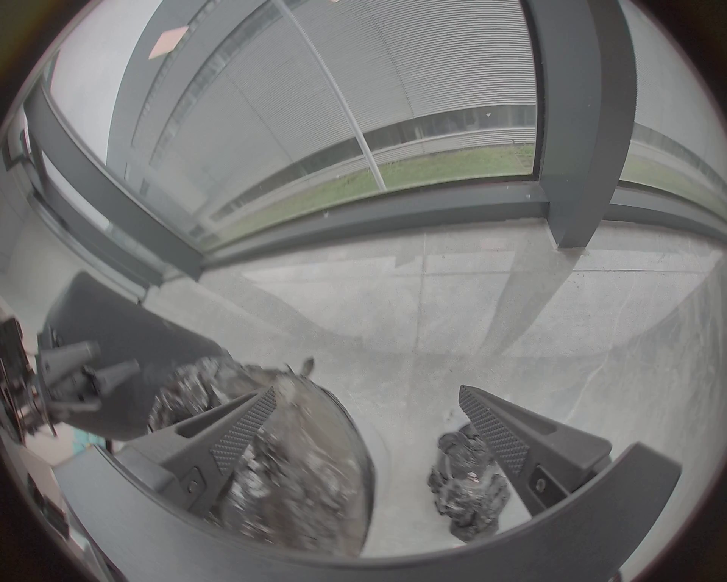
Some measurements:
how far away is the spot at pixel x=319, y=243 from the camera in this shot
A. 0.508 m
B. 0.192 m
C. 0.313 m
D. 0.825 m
A
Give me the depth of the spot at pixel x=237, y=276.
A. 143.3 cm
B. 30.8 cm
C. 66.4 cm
C
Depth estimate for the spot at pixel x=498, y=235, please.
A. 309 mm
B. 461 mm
A
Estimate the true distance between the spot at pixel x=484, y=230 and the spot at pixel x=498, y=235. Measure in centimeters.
2.7 cm
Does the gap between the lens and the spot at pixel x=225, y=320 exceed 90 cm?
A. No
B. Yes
A
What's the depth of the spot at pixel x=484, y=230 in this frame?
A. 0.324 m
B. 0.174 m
A
